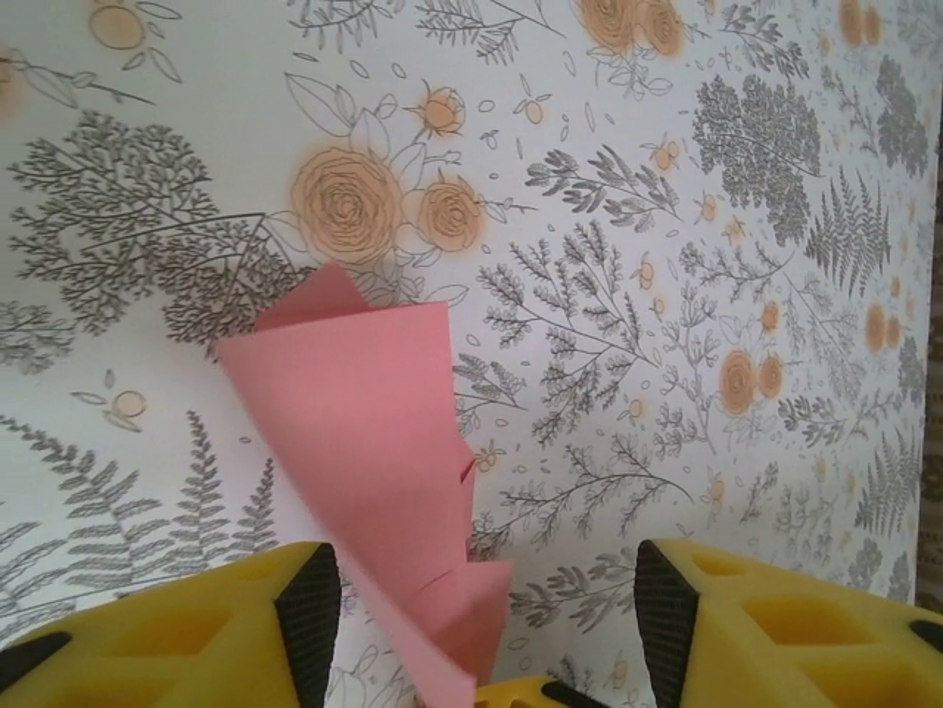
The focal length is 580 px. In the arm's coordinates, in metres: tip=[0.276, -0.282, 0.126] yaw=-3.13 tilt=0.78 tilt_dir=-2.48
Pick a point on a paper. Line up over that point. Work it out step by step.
Paper: at (318, 347)
Going straight down, the gripper lands at: (274, 466)
Offset right in the image ≈ 0.008 m
Offset up in the image ≈ 0.037 m
Image right, in the arm's axes = (cos(yaw), sin(yaw)) = (cos(-3.13), sin(-3.13)) = (-1.000, -0.012)
Image up, in the arm's axes = (-sin(yaw), cos(yaw)) = (0.012, -1.000)
Move = offset right * image right + offset up * image up = 0.008 * (-1.000, -0.012) + 0.037 * (0.012, -1.000) = (-0.008, -0.037) m
New position = tip + move = (0.276, -0.282) + (-0.008, -0.037) = (0.268, -0.319) m
Distance to move = sqrt((-0.008)^2 + (-0.037)^2) = 0.038 m
Lined up before the move (within 0.02 m)? 0.038 >= 0.02, so no
